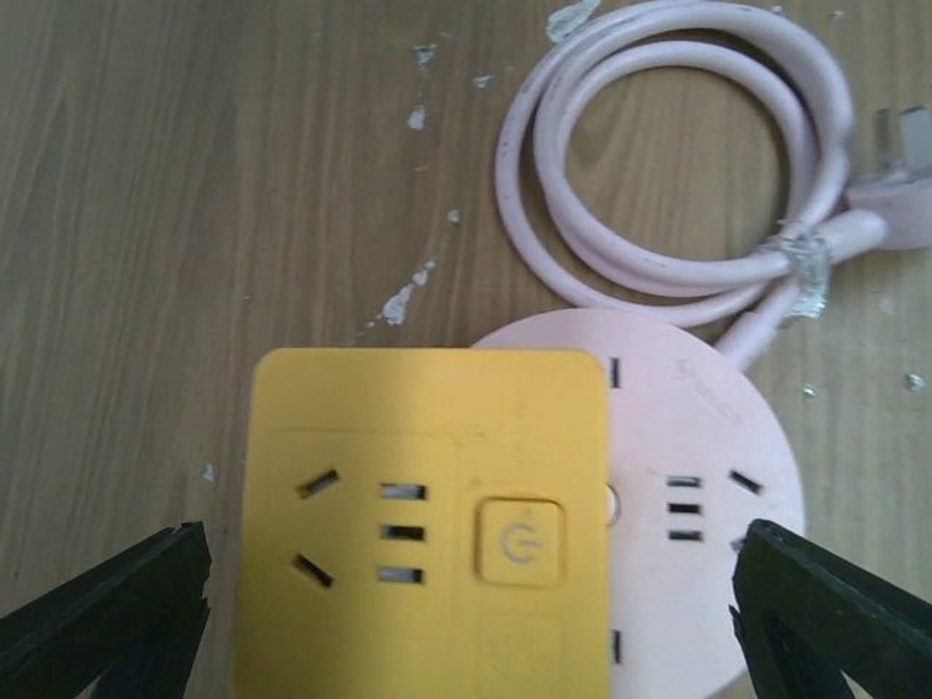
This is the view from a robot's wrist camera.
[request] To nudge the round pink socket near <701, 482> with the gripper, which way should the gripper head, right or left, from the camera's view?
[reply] right
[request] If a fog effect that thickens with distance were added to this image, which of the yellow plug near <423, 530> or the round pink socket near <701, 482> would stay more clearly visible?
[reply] the yellow plug
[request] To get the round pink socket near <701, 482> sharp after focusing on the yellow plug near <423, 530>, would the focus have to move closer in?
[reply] no
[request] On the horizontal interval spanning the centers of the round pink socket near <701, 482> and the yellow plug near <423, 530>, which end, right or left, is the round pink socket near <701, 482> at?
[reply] right
